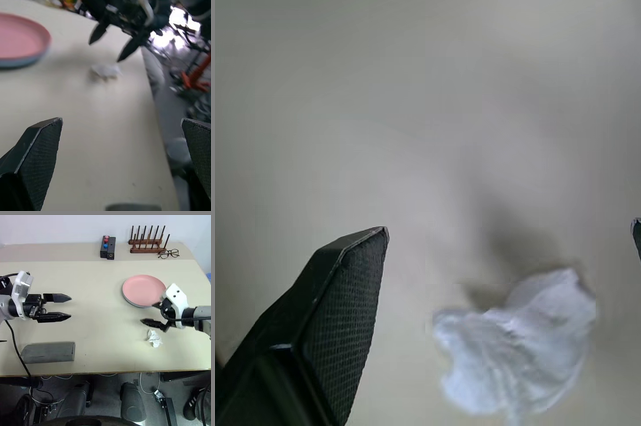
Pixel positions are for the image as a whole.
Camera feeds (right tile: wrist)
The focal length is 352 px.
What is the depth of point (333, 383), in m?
0.06
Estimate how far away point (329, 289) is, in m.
0.06
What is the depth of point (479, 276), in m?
0.16
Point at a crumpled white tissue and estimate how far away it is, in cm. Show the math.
Pixel: (519, 356)
Edge pixels: (442, 382), (593, 325)
Apparent span = sqrt((593 - 442)^2 + (382 - 325)^2) = 161 px
Actual span ≈ 6.9 cm
Depth = focal length * actual span / apparent span = 352 * 6.9 / 161 = 15.1 cm
